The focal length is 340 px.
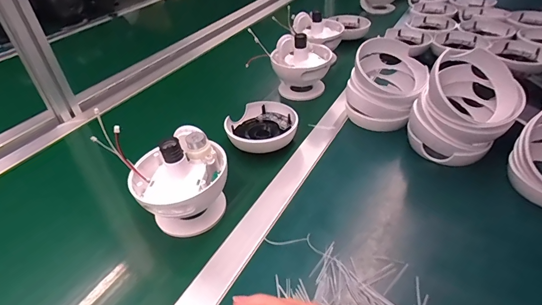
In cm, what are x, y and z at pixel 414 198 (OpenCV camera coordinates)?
(19.1, 6.1, 45.2)

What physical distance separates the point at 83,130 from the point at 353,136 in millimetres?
544

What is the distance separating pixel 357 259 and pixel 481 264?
0.133 meters

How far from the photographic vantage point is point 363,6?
111.5 centimetres

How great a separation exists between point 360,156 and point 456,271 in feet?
0.693

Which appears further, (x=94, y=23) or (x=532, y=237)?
(x=94, y=23)

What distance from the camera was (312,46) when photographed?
0.688 metres

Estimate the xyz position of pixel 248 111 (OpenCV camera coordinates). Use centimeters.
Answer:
(-3.8, -7.1, 58.8)

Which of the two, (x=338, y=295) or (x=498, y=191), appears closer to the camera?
(x=338, y=295)

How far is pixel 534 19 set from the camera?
90.0 centimetres

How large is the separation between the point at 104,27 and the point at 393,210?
1259mm

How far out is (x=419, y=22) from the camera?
0.882m

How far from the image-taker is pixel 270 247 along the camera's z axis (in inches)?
15.76

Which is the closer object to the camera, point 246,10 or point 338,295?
point 338,295

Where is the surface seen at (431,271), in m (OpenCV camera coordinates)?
(0.172, 0.128, 0.364)

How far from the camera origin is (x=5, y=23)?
557 millimetres

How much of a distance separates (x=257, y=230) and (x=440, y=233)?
8.87 inches

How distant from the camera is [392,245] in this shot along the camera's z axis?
0.393 metres

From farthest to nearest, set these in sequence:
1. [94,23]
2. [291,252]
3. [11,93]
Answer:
[94,23] > [11,93] > [291,252]

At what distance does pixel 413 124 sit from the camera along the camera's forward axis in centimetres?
50.9

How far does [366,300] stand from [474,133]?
26.5cm

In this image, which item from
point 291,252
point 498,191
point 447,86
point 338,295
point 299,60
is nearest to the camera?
point 338,295

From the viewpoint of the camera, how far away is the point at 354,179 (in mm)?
476
